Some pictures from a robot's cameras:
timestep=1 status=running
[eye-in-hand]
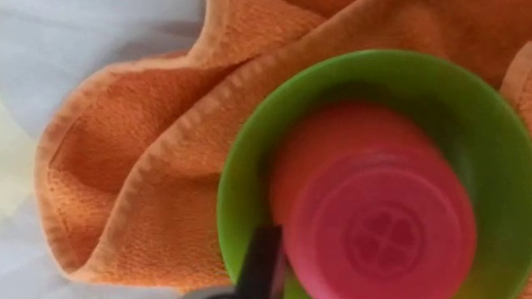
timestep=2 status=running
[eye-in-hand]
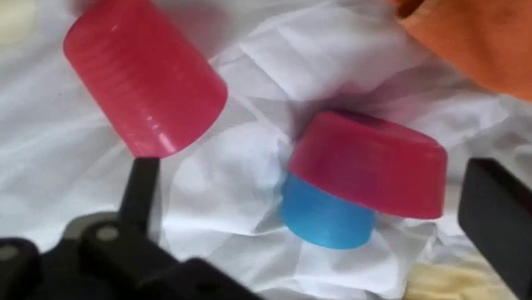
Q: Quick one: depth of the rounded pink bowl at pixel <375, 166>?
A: roughly 38.7 centimeters
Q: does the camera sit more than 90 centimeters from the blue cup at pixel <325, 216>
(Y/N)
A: N
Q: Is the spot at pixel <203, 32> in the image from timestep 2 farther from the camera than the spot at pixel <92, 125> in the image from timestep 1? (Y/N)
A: Y
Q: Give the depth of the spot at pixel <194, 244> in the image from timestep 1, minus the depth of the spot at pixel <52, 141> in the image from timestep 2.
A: -12.9 centimeters
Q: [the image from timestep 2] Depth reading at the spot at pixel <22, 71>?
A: roughly 33.8 centimeters
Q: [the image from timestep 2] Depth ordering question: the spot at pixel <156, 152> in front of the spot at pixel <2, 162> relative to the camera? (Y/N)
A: Y
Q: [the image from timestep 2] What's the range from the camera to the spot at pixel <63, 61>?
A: roughly 34.0 centimeters
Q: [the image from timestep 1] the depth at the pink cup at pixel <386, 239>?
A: roughly 18.7 centimeters
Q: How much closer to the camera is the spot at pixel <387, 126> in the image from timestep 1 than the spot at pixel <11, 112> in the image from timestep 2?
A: 13.1 centimeters
